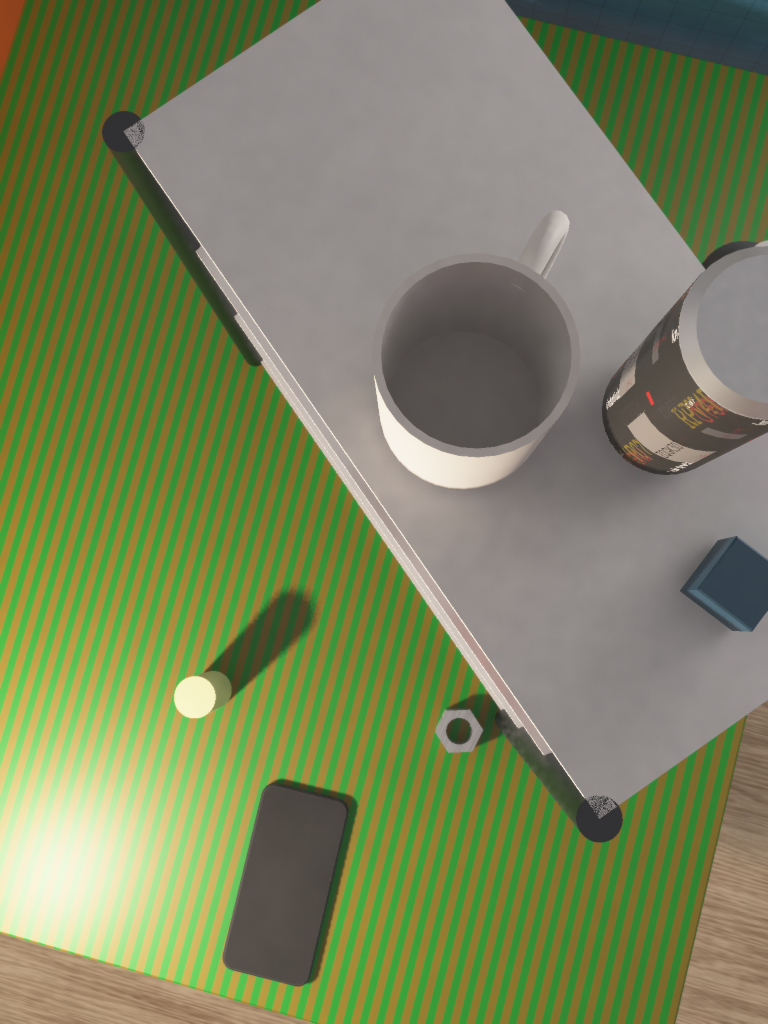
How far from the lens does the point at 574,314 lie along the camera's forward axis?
44.7 cm

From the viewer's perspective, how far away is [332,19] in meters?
0.462

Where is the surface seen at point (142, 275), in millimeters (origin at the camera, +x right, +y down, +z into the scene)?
(-200, -196, 867)

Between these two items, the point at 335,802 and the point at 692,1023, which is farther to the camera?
the point at 692,1023

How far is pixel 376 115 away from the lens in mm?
458

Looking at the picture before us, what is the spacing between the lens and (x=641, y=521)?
17.24 inches

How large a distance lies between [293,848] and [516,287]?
1.869 ft

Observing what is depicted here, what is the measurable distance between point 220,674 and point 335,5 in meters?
0.516

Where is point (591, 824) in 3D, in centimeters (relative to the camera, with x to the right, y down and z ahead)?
(8.5, 12.7, 42.7)

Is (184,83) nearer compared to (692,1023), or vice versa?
(184,83)

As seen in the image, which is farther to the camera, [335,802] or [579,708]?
[335,802]

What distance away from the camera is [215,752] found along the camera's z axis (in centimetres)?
82.8

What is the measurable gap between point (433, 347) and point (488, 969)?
1.843 ft

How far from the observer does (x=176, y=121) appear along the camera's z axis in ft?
1.507

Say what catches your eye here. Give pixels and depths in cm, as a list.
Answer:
- cylinder [202,694]: 76.3 cm
- phone [285,884]: 80.9 cm

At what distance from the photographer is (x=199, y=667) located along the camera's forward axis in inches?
32.88

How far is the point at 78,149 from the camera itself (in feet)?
2.883

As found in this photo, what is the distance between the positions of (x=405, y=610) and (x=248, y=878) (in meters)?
0.240
